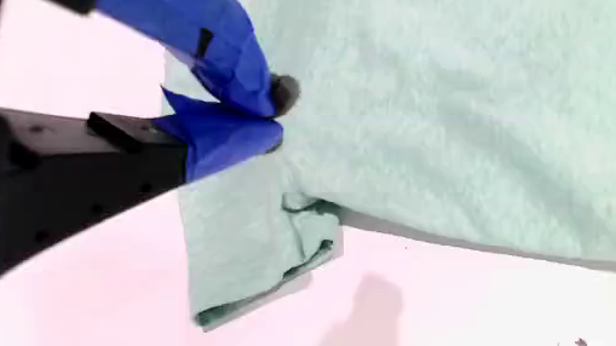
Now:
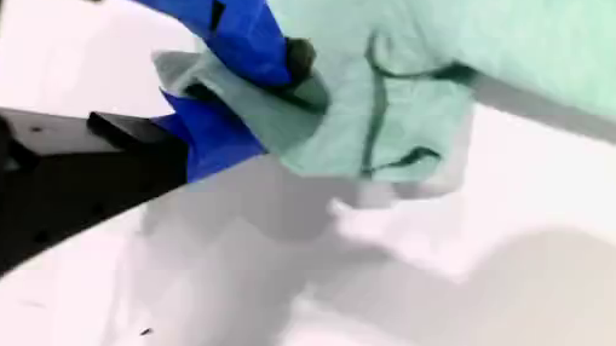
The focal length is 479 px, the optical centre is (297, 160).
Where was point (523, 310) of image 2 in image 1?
[316, 294]
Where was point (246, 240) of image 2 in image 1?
[176, 306]
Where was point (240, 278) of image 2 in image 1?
[174, 333]
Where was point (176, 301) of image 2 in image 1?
out of view
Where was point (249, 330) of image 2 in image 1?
out of view
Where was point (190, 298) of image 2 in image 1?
out of view
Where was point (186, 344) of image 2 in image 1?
out of view
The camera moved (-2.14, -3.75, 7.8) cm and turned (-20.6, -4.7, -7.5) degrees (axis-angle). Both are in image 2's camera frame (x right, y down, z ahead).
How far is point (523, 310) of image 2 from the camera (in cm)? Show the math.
In image 1: (316, 294)
Lens distortion: small
Without the rotation = (316, 294) rotated by (20.6, 4.7, 7.5) degrees = (349, 123)
Parallax in y = 123 - 310 = -187 px
Pixels from centre = 123 - 160 = -37 px
Depth = (focal length · move down - pixels from centre · move ahead) / parallax = (479 · (-3.75) - (-37) · 7.8) / (-187) = (-1796.25 - (-288.6)) / (-187) = -1507.65 / (-187) = 8.1 cm
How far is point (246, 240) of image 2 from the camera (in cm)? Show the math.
In image 1: (176, 306)
Lens distortion: small
Without the rotation = (176, 306) rotated by (20.6, 4.7, 7.5) degrees = (215, 115)
Parallax in y = 115 - 240 = -125 px
Pixels from centre = 115 - 160 = -45 px
Depth = (focal length · move down - pixels from centre · move ahead) / parallax = (479 · (-3.75) - (-45) · 7.8) / (-125) = (-1796.25 - (-351)) / (-125) = -1445.25 / (-125) = 11.6 cm
